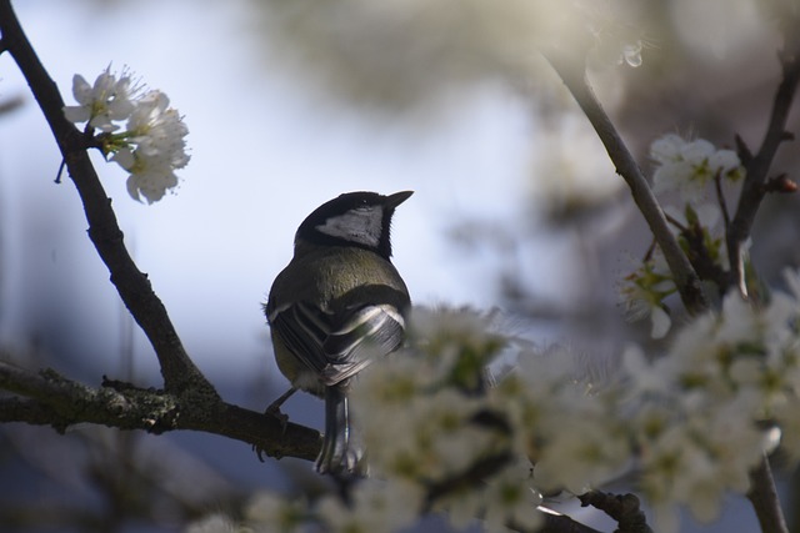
Checking: how far is the tree branch located at x=631, y=177 from my camera right now?
(A) 617mm (B) 281mm
A
Can you tell if the white blossom cluster located at x=689, y=216 is more than 400mm away from the camera?
(A) No (B) Yes
B
What is the distance between the white blossom cluster located at x=689, y=216 and the tree branch located at x=631, y=177, measured point to point?
(A) 24mm (B) 42mm (C) 132mm (D) 74mm
B
Is the point at x=431, y=69 nearer than 1800mm to the camera or not?
(A) Yes (B) No
A
Estimate the distance that separates the point at x=790, y=356 and the point at x=440, y=323.
(A) 58mm (B) 108mm (C) 32mm
B
please estimate depth for the point at x=790, y=356
(A) 515mm (B) 1100mm (C) 752mm (D) 352mm
A
Estimate the distance that separates the point at x=443, y=350 and the point at x=431, y=69.
(A) 369mm (B) 236mm (C) 576mm (D) 151mm
A
How far from the camera would you say the point at x=443, y=350 is?
(A) 128mm (B) 519mm (C) 258mm (D) 1044mm
B
